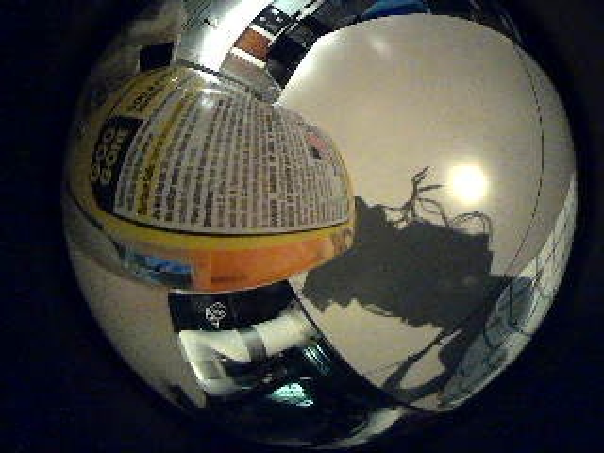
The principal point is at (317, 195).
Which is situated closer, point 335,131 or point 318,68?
point 335,131

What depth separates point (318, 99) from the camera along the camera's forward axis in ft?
1.344

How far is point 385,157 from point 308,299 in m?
0.317

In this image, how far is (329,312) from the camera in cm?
21.3

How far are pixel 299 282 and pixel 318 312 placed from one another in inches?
3.06

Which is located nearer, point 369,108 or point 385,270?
point 385,270

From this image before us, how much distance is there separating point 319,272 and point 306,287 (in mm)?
55

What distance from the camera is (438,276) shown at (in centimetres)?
12.7

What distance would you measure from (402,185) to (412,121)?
113 millimetres

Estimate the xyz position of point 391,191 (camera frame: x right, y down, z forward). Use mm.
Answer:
(109, -1, 204)

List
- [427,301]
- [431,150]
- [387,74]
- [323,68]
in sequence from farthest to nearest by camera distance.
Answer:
1. [323,68]
2. [387,74]
3. [431,150]
4. [427,301]

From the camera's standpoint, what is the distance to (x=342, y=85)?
341 millimetres

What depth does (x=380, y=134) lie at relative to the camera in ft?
0.773

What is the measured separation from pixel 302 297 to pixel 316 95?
58.3 centimetres

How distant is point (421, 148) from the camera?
0.590ft

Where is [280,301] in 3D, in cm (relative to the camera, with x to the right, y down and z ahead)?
(-12.5, 33.6, 35.7)

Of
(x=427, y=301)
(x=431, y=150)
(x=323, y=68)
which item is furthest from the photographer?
(x=323, y=68)

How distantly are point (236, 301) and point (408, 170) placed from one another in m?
0.510

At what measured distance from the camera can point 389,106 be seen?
0.230 meters

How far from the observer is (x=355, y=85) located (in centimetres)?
30.5

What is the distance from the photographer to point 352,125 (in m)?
0.287

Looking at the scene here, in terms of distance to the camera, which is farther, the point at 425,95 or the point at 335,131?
the point at 335,131

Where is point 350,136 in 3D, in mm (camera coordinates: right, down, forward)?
(62, -116, 284)
